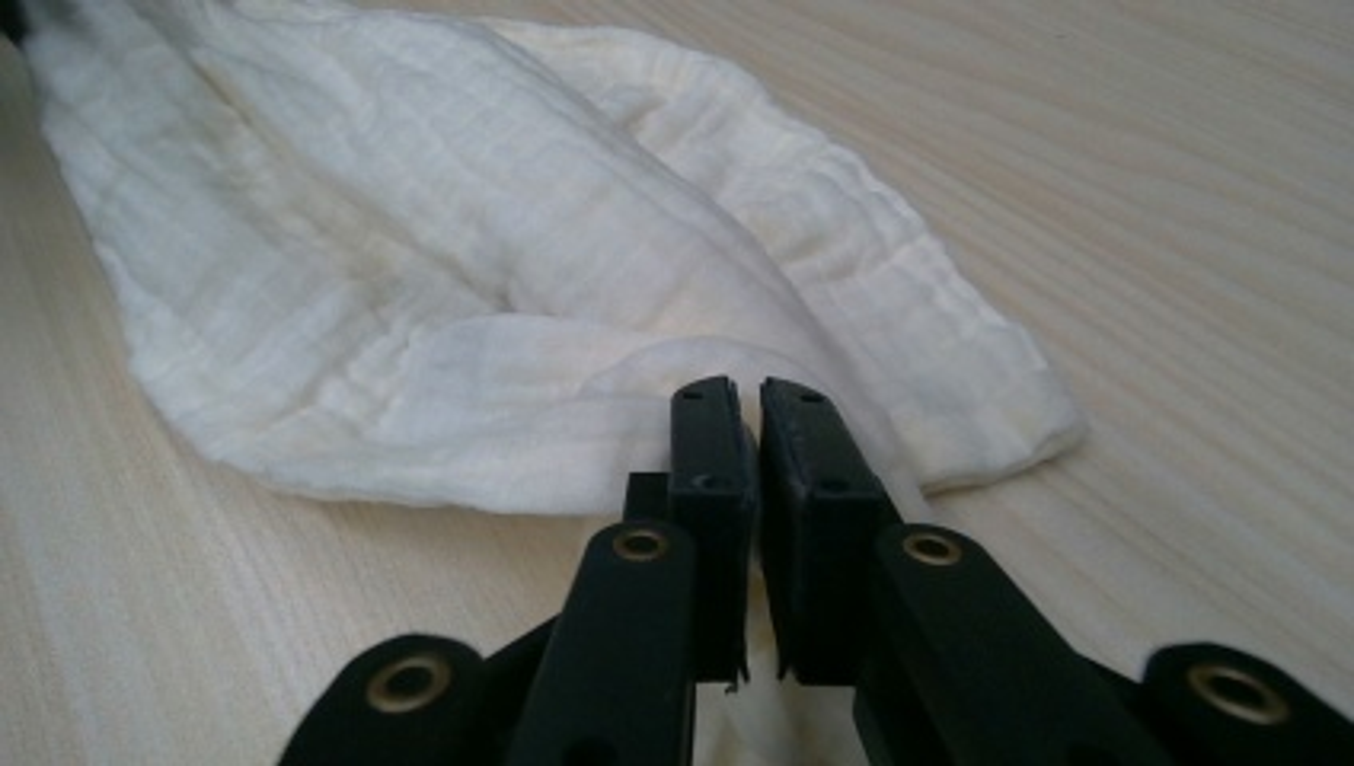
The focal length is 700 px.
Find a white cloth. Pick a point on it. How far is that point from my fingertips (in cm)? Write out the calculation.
Where the fingertips would meet: at (731, 423), depth ≈ 11.2 cm
White cloth: at (458, 228), depth ≈ 16.0 cm
Ahead = object depth - fingertip depth = 16.0 - 11.2 = 4.8 cm
Right of the fingertips ≈ -5.9 cm
Down from the fingertips ≈ -4.2 cm
Straight-line distance = √(ahead² + right² + down²) = √(4.8² + (-5.9)² + (-4.2)²) = 8.7 cm
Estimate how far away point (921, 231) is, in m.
0.17
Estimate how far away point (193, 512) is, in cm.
14.1
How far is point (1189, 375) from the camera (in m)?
0.14
